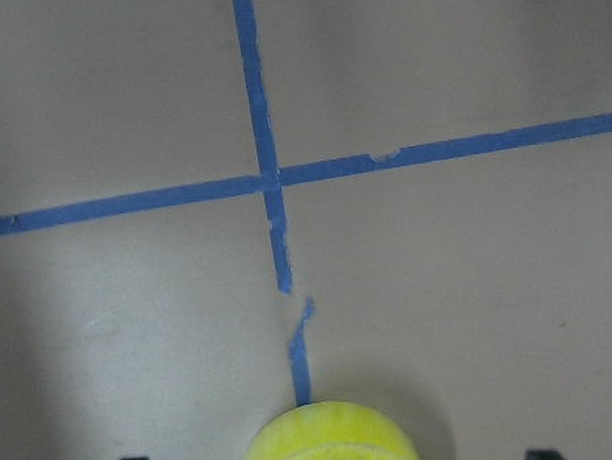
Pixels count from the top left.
| pixel 91,248 camera range | 32.6 cm |
| pixel 512,34 depth (from camera) | 32.3 cm |
| camera-to-pixel 358,272 distance | 33.8 cm |
